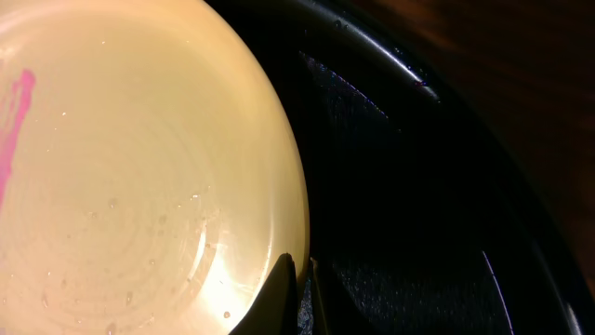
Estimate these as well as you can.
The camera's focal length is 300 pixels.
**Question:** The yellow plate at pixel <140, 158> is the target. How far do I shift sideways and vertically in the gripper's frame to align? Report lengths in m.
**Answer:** In the gripper frame, pointing the fingers straight at the yellow plate at pixel <140, 158> calls for a shift of 0.060 metres left and 0.025 metres up.

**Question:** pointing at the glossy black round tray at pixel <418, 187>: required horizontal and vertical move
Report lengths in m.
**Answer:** To face the glossy black round tray at pixel <418, 187> head-on, the hand should translate 0.044 metres right and 0.019 metres up.

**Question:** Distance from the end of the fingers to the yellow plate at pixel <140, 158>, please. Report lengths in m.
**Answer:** The yellow plate at pixel <140, 158> sits 0.075 metres from the gripper's fingertips.

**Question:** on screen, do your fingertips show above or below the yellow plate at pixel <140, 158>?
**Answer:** In the image, the fingertips are below the yellow plate at pixel <140, 158>.

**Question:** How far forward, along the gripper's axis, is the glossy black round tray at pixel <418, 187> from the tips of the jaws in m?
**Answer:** Depth-wise, along the approach, the glossy black round tray at pixel <418, 187> lies in front of the fingers by 0.023 metres.

